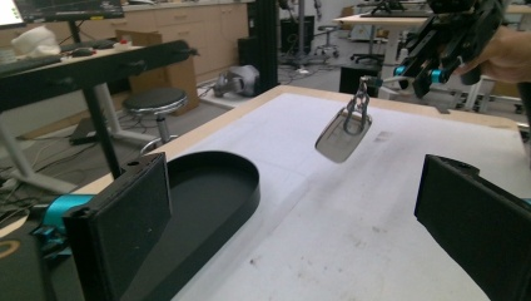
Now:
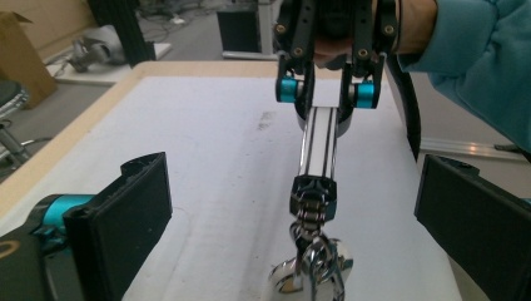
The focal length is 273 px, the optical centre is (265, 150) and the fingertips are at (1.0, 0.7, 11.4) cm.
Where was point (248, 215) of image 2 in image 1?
[358, 191]
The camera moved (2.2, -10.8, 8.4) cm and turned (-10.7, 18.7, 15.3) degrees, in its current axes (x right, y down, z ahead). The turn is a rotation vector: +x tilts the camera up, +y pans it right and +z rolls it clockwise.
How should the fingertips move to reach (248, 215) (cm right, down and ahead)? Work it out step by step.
Match in image 1: (358, 191)
Lens distortion: small
Corrected for the turn = (358, 191) rotated by (10.7, -18.7, -15.3) degrees = (266, 126)
Parallax in y = 126 - 215 = -89 px
Pixels from centre = 126 - 150 = -24 px
Depth = (focal length × move down - pixels from centre × move ahead) / parallax = (273 × (-10.8) - (-24) × 8.4) / (-89) = (-2948.4 - (-201.6)) / (-89) = -2746.8 / (-89) = 30.9 cm
Right of the camera = (x - centre x) × depth / focal length = (248 - 265) × 30.9 / 273 = -1.9 cm
Down from the camera = (y - centre y) × depth / focal length = (215 - 150) × 30.9 / 273 = 7.4 cm
Offset = (right, down, depth) - fingertips = (-1.9, 7.4, 30.9) - (1.0, 0.7, 11.4) = (-2.9, 6.7, 19.5) cm
Would closing now pinch that exact spot? no
